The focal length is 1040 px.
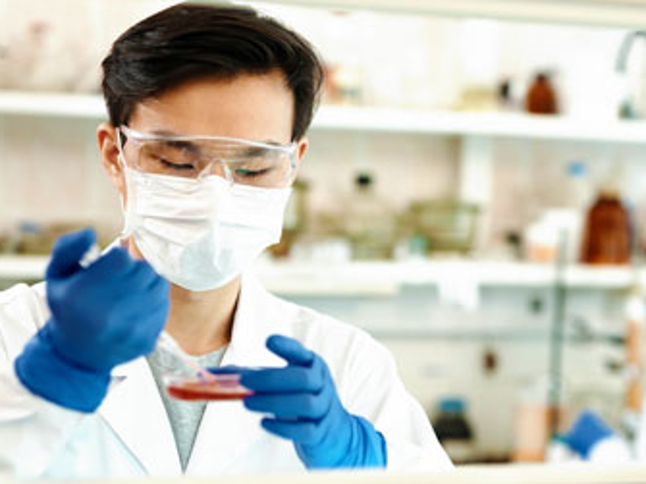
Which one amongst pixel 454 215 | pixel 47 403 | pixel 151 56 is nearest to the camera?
pixel 47 403

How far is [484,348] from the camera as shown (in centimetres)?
375

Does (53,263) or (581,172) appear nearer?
(53,263)

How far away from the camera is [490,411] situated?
3787 mm

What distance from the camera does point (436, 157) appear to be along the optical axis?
12.0 feet

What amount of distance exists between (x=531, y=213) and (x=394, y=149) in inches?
21.9

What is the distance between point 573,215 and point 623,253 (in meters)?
0.25

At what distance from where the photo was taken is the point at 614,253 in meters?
3.59

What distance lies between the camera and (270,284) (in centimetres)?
321

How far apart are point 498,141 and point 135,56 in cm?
245

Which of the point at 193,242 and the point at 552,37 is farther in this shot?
the point at 552,37

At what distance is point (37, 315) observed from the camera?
1513 millimetres

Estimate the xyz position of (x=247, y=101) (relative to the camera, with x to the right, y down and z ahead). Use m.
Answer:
(-0.10, -0.19, 1.41)

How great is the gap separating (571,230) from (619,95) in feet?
1.60

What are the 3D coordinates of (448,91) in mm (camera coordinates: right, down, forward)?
(430, -515, 3536)

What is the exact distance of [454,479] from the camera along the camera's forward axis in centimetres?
81

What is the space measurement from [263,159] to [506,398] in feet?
8.44

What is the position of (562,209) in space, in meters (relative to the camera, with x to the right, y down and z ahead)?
(0.86, -0.12, 3.71)

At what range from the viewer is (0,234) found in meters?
3.33

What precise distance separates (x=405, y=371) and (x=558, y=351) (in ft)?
1.82

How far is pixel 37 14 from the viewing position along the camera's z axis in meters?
3.40

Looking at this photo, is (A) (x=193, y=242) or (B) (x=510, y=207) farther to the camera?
(B) (x=510, y=207)

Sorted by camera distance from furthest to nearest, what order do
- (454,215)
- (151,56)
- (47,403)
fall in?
(454,215), (151,56), (47,403)
